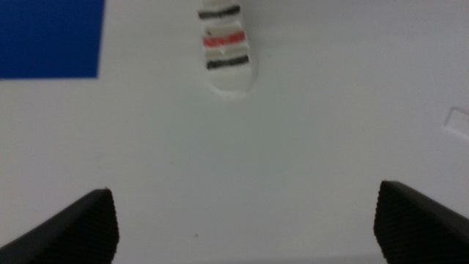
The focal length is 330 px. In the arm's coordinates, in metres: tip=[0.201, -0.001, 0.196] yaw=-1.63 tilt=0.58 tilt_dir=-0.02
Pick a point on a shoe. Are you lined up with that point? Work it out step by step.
Shoe: pixel (228, 51)
Where the gripper would land: (245, 216)
Error right in the picture ≈ -0.016 m
Error up in the picture ≈ 0.147 m
Picture right, in the arm's axes = (cos(yaw), sin(yaw)) = (cos(-1.63), sin(-1.63)) = (-0.059, -0.998)
Picture up, in the arm's axes = (-sin(yaw), cos(yaw)) = (0.998, -0.059)
Move = error right · picture right + error up · picture up = -0.016 · (-0.059, -0.998) + 0.147 · (0.998, -0.059) = (0.148, 0.007) m
New position = tip + move = (0.201, -0.001) + (0.148, 0.007) = (0.349, 0.006) m
Length of the move = √(0.148² + 0.007²) = 0.148 m
Lined up (within 0.02 m)? 0.148 ≥ 0.02, so no
